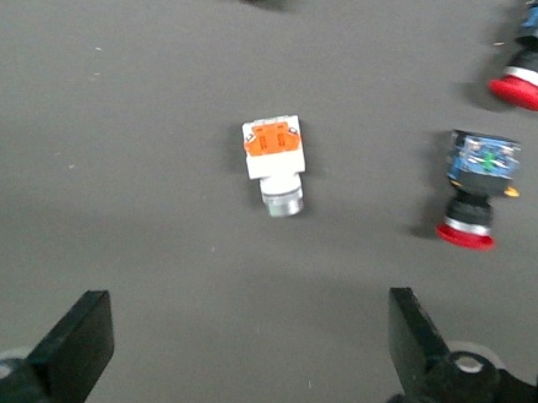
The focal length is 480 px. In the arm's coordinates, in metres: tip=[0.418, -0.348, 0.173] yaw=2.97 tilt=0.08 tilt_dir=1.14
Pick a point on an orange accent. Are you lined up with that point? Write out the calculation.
Orange accent: pixel (271, 139)
Where the gripper would land: (270, 198)
Offset right in the image ≈ 0.001 m
Offset up in the image ≈ 0.040 m
Image right, in the arm's axes = (cos(yaw), sin(yaw)) = (cos(2.97), sin(2.97)) = (-0.985, 0.171)
Image up, in the arm's axes = (-sin(yaw), cos(yaw)) = (-0.171, -0.985)
Move = offset right × image right + offset up × image up = 0.001 × (-0.985, 0.171) + 0.040 × (-0.171, -0.985) = (-0.008, -0.039) m
Goal = tip + move = (0.418, -0.348) + (-0.008, -0.039) = (0.410, -0.387) m
Distance to move = √((-0.008)² + (-0.039)²) = 0.040 m
Lined up (within 0.02 m)? 0.040 ≥ 0.02, so no
